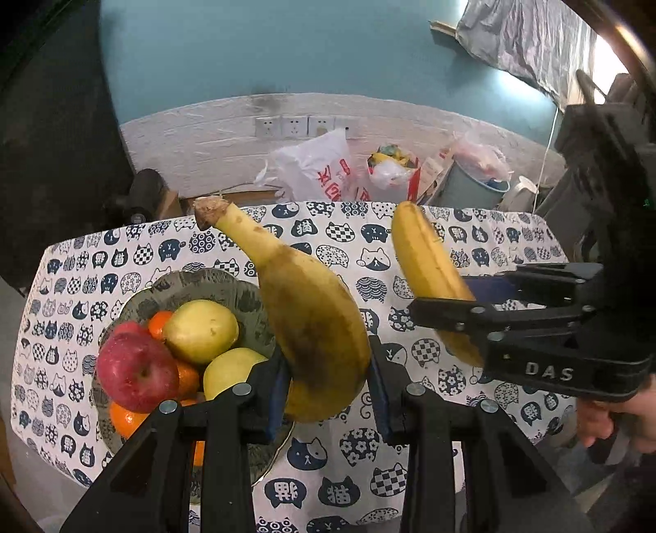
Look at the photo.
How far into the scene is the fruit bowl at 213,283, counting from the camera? Approx. 25.9 cm
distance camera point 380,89 Approx. 61.8 cm
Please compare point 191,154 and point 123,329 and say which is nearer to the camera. Point 123,329
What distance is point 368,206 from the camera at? Approx. 36.9 cm
